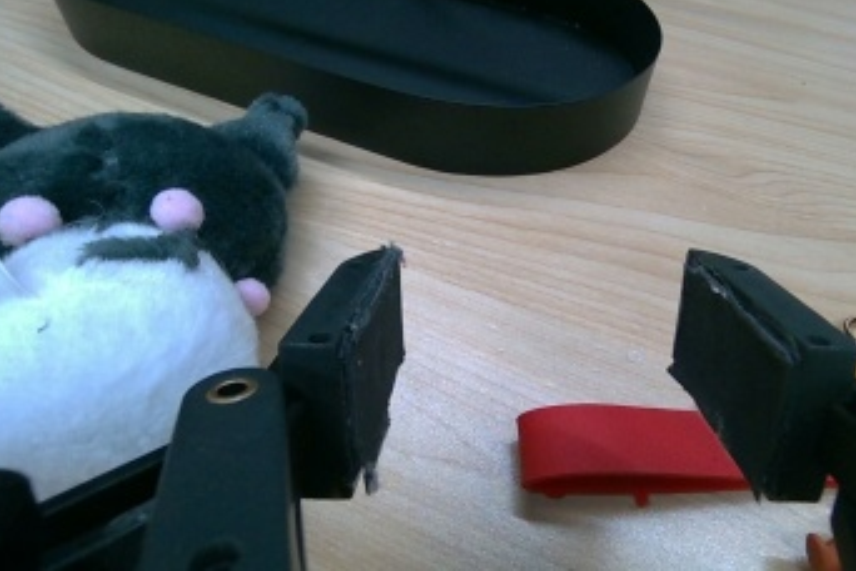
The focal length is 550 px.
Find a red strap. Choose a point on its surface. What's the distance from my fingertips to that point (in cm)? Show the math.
Where the fingertips would meet: at (537, 302), depth ~ 11.2 cm
Red strap: at (616, 452), depth ~ 11.9 cm
Ahead = object depth - fingertip depth = 11.9 - 11.2 = 0.7 cm
Right of the fingertips ~ 1.8 cm
Down from the fingertips ~ 3.3 cm
Straight-line distance = sqrt(ahead**2 + right**2 + down**2) = sqrt(0.7**2 + 1.8**2 + 3.3**2) = 3.8 cm
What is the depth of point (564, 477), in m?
0.116
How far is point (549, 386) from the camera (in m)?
0.146
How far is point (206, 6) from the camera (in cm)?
27.8
